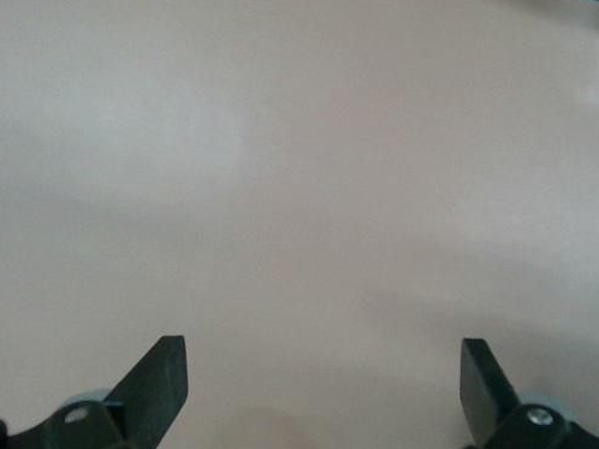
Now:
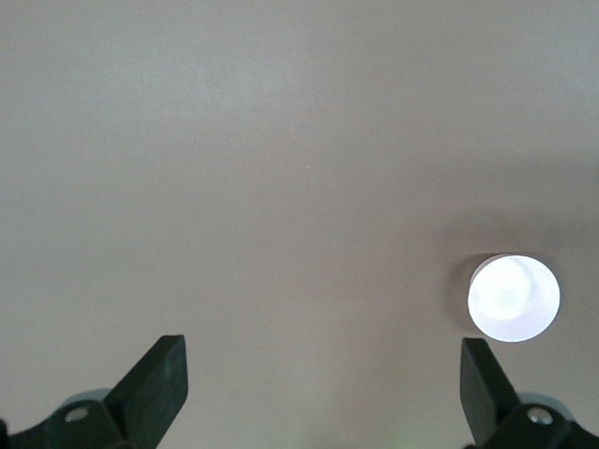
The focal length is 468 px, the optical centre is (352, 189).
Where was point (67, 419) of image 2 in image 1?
on the gripper
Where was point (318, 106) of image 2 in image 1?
[115, 235]
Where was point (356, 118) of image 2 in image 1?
[155, 263]
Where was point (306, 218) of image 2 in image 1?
[56, 363]
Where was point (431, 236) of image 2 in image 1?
[201, 430]
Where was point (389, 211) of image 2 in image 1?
hidden
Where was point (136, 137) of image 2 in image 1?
out of view
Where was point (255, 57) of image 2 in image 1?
[61, 156]
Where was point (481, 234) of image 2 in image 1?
[262, 445]
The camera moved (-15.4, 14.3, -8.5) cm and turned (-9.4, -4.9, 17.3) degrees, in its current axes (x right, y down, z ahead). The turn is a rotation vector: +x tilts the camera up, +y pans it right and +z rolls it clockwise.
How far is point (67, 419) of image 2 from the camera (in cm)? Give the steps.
In image 1: it moves with the camera, so can't triangulate
Estimated depth ≈ 10.4 cm
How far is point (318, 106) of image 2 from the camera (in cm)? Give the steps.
In image 1: (115, 235)
Lens distortion: small
Corrected for the turn = (115, 235) rotated by (9.4, 4.9, -17.3) degrees = (177, 218)
Shift in x = 177 - 318 = -141 px
Pixels from centre = 177 - 352 = -175 px
Depth = (focal length × move right - pixels from centre × move ahead) / shift = (468 × (-15.4) - (-175) × (-8.5)) / (-141) = (-7207.2 - 1487.5) / (-141) = -8694.7 / (-141) = 61.7 cm
